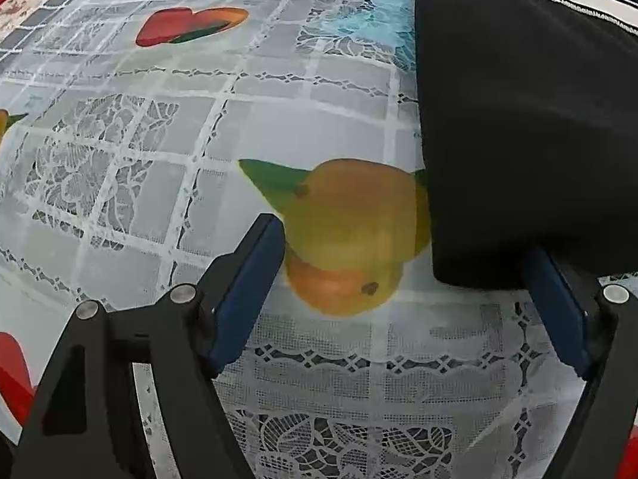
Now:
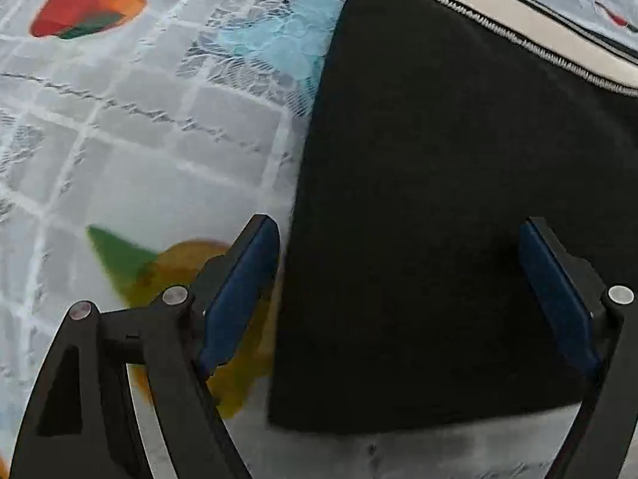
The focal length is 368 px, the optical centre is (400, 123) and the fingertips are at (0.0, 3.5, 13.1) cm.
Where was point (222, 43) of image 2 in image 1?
[327, 29]
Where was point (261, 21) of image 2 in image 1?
[352, 13]
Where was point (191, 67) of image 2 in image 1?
[306, 46]
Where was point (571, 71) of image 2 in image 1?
[611, 23]
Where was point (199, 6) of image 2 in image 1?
[295, 10]
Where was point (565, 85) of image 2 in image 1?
[609, 35]
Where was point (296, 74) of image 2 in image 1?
[393, 44]
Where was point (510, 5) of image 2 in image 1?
out of view
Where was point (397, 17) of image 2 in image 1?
out of view
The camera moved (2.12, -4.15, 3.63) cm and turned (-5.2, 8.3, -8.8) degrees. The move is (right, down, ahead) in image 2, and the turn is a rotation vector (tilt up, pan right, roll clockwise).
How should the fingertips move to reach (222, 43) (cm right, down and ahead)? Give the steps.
Match in image 1: (327, 29)
Lens distortion: noticeable, but triangulation still works here
With the camera's turn undone = (327, 29) rotated by (5.2, -8.3, 8.8) degrees = (286, -27)
Parallax in y = -27 - 43 = -70 px
Pixels from centre = -27 - 123 = -150 px
Depth = (focal length * move down - pixels from centre * move ahead) / parallax = (368 * (-4.15) - (-150) * 3.63) / (-70) = (-1527.2 - (-544.5)) / (-70) = -982.7 / (-70) = 14.0 cm
Right of the camera ~ -7.5 cm
Down from the camera ~ -3.4 cm
Offset = (right, down, depth) - fingertips = (-7.5, -3.4, 14.0) - (0.0, 3.5, 13.1) = (-7.5, -6.9, 0.9) cm
Between the fingers? no
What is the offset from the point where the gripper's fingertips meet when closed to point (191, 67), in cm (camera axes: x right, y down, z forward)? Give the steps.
Match in image 1: (306, 46)
Lens distortion: noticeable, but triangulation still works here
With the camera's turn undone = (306, 46) rotated by (5.2, -8.3, 8.8) degrees = (260, -13)
Parallax in y = -13 - 67 = -80 px
Pixels from centre = -13 - 123 = -136 px
Depth = (focal length * move down - pixels from centre * move ahead) / parallax = (368 * (-4.15) - (-136) * 3.63) / (-80) = (-1527.2 - (-493.68)) / (-80) = -1033.52 / (-80) = 12.9 cm
Right of the camera ~ -8.4 cm
Down from the camera ~ -2.3 cm
Offset = (right, down, depth) - fingertips = (-8.4, -2.3, 12.9) - (0.0, 3.5, 13.1) = (-8.4, -5.8, -0.2) cm
Between the fingers? no
